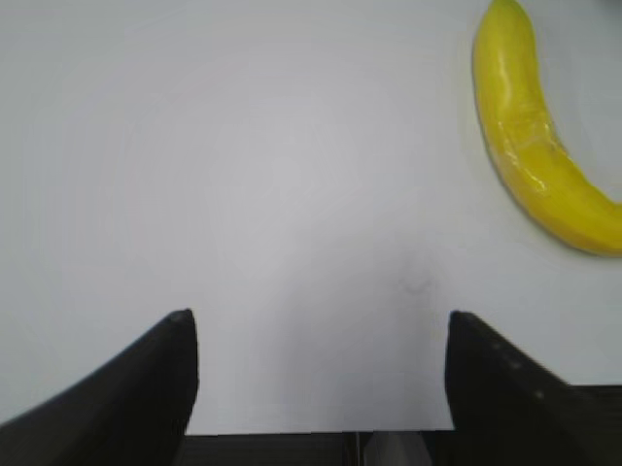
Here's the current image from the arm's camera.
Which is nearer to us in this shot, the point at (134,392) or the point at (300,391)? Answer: the point at (134,392)
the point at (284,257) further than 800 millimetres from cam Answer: no
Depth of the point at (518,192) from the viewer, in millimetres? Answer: 288 millimetres
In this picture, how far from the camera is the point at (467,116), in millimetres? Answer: 322 millimetres
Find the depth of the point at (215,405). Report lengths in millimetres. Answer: 306 millimetres
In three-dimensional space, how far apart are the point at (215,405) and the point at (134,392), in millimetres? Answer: 241 millimetres
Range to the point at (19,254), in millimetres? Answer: 323 millimetres
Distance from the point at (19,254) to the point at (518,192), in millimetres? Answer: 324 millimetres
